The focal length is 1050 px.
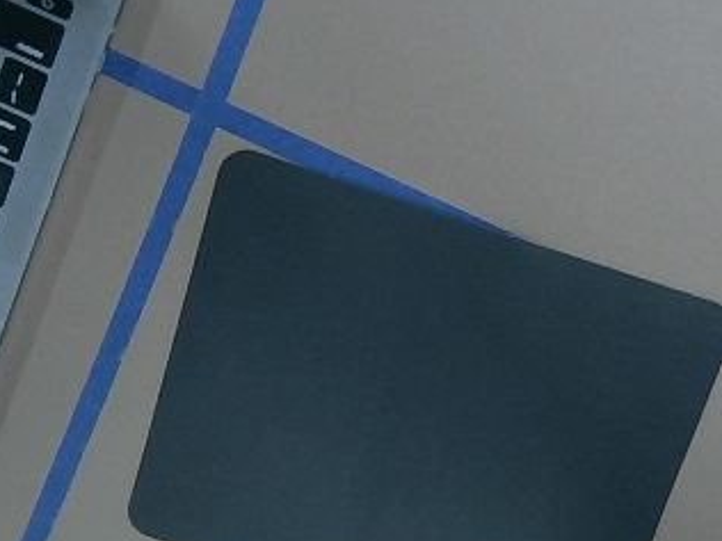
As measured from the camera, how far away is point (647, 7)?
0.393 metres

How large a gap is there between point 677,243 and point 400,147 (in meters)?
0.113

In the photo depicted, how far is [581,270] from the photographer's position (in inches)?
16.06

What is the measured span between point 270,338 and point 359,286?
0.042 m

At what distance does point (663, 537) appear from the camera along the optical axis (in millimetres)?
420

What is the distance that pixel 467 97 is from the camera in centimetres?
40.3

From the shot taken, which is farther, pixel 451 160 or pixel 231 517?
pixel 231 517

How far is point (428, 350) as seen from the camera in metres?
0.418

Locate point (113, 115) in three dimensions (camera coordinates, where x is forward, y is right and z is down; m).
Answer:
(0.416, -0.094, -0.058)

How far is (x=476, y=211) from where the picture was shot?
409mm

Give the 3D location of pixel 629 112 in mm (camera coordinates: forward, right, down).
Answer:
(399, 101, -59)

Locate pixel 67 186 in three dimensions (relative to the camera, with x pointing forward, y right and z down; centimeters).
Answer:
(42.2, -11.3, -3.2)

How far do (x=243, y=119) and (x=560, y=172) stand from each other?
122 mm

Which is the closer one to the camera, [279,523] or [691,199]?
[691,199]

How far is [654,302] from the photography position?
40.7cm

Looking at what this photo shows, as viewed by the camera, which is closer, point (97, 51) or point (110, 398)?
point (97, 51)

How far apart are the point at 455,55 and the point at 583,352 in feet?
0.408

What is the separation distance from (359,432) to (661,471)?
0.124 m

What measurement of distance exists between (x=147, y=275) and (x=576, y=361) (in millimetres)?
173

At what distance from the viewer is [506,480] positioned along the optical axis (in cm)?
42.2

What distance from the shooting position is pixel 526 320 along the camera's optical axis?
41.3 cm
